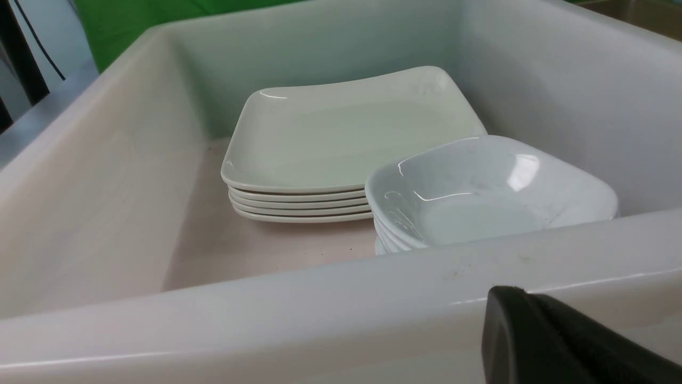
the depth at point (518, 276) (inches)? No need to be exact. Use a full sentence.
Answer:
Point (518, 276) sits 6 inches from the camera.
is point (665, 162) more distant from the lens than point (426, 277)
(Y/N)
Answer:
Y
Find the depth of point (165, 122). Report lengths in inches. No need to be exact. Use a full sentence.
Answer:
Point (165, 122) is at a depth of 18 inches.
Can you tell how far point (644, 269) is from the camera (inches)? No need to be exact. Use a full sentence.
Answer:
The z-distance from the camera to point (644, 269) is 5 inches.
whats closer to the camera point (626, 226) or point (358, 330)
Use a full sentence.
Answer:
Of point (626, 226) and point (358, 330), the lower depth value goes to point (358, 330).
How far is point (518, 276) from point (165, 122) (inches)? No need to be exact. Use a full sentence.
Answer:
The Euclidean distance from point (518, 276) to point (165, 122) measures 16 inches.
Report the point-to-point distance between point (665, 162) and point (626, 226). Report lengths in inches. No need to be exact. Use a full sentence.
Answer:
Taking depth into account, point (665, 162) and point (626, 226) are 7 inches apart.
